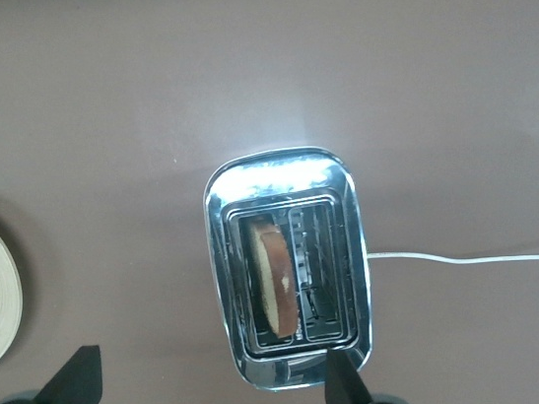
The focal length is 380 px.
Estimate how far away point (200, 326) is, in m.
0.59
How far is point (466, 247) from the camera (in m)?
0.56
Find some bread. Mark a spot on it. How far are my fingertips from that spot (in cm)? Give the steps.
Where the fingertips would meet: pixel (217, 357), depth ≈ 16.4 cm
Bread: pixel (270, 251), depth ≈ 34.2 cm
Ahead = object depth − fingertip depth = 34.2 − 16.4 = 17.8 cm
Right of the fingertips ≈ 3.5 cm
Down from the fingertips ≈ -3.0 cm
Total distance = √(ahead² + right² + down²) = √(17.8² + 3.5² + (-3.0)²) = 18.4 cm
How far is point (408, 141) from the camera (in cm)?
54.2
